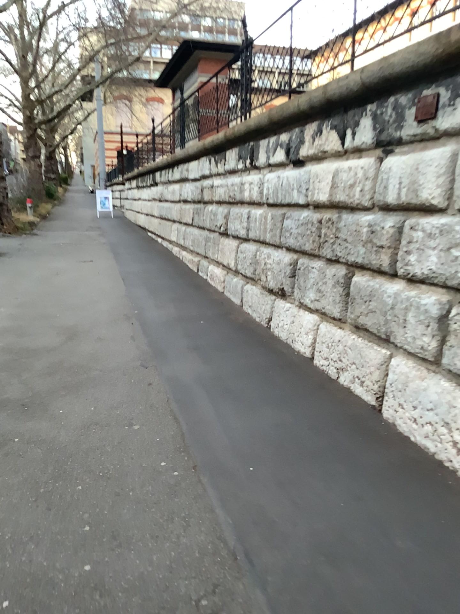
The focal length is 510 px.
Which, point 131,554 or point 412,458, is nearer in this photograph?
point 131,554

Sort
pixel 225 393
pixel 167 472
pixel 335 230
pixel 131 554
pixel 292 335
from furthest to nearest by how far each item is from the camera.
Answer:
pixel 292 335 > pixel 335 230 > pixel 225 393 > pixel 167 472 > pixel 131 554

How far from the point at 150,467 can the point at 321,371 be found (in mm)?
1937

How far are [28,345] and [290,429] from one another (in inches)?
112

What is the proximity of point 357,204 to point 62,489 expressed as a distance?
286 centimetres

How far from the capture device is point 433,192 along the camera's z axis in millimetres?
3068

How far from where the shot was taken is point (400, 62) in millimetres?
3291

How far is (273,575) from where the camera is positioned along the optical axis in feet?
6.45

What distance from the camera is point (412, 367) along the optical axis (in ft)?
10.6

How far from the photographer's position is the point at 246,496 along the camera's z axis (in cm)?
248

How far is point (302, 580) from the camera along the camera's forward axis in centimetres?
194

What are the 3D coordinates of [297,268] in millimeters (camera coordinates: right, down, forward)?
(656, -305, 4887)

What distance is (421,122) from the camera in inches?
127

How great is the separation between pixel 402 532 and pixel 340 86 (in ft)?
10.6

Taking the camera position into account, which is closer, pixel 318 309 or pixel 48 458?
pixel 48 458

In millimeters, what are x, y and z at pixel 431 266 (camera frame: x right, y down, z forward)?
(1238, -208, 3102)

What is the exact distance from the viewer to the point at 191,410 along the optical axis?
346cm

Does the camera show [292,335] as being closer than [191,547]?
No

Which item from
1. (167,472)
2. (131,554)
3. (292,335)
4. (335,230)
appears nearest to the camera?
(131,554)

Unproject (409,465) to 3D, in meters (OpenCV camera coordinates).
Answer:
(0.99, 0.91, 2.78)

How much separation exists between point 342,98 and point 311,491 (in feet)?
9.84

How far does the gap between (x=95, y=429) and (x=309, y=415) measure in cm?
139

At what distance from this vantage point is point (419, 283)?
3.20 meters
